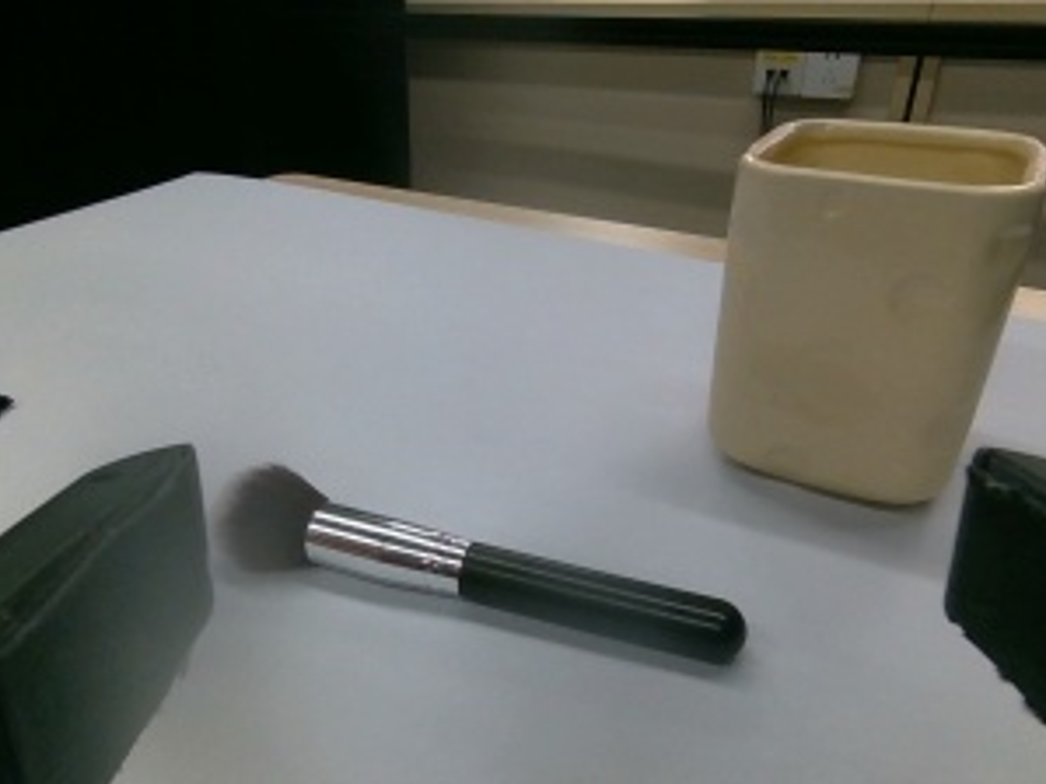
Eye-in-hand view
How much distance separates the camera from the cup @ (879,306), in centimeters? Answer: approximately 21.8 centimeters
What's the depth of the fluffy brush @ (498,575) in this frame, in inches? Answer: approximately 8.5 inches
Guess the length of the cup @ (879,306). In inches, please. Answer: approximately 5.2 inches
